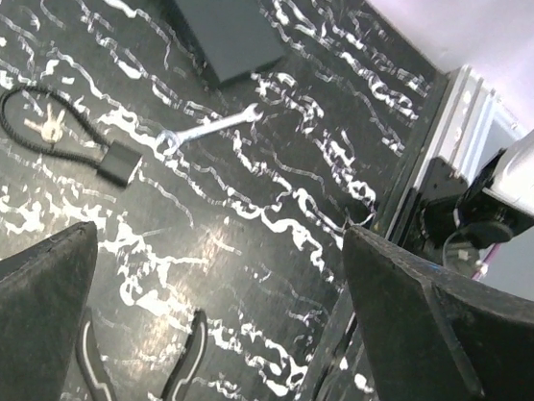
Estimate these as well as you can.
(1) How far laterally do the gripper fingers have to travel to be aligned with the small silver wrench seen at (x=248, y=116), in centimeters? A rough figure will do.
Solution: Right by 3 cm.
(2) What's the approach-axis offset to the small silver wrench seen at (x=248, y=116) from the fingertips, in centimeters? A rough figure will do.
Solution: About 29 cm.
